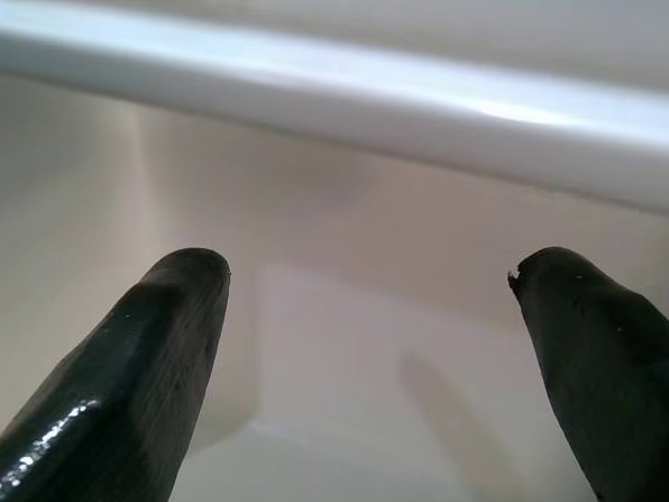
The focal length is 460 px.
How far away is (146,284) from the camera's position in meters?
0.074

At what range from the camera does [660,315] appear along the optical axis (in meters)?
0.070

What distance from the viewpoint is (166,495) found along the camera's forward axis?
0.237ft

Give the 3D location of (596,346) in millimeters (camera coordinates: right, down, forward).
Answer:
(42, 15, 71)

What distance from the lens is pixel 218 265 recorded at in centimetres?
9.2

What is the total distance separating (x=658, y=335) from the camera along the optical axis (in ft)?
0.213

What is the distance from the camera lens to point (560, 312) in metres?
0.082

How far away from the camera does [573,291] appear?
79 mm

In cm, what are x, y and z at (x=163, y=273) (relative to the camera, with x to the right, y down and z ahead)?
(-3.0, 0.4, 7.8)

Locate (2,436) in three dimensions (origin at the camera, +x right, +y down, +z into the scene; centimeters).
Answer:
(-4.1, 2.3, 5.5)

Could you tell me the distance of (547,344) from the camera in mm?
87

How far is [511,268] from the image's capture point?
0.095 metres
